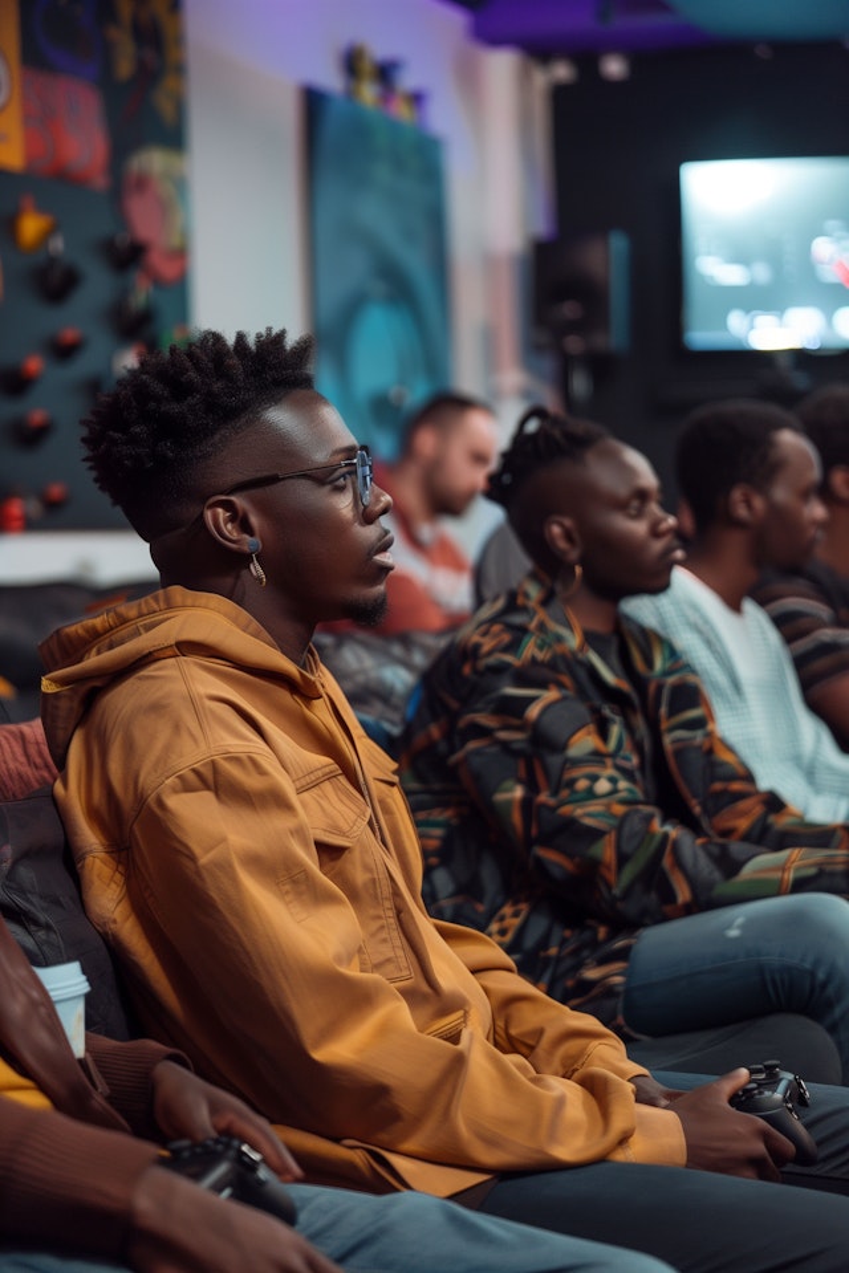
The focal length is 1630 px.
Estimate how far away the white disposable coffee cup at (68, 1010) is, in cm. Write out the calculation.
Opposite edges: (40, 967), (83, 1057)
True size ~ 8.4 cm
Size in the image = sqrt((83 - 40)**2 + (1057 - 967)**2) = 100 px
Distance from the camera = focal length * true size / size in the image = 1630 * 8.4 / 100 = 136.9 cm
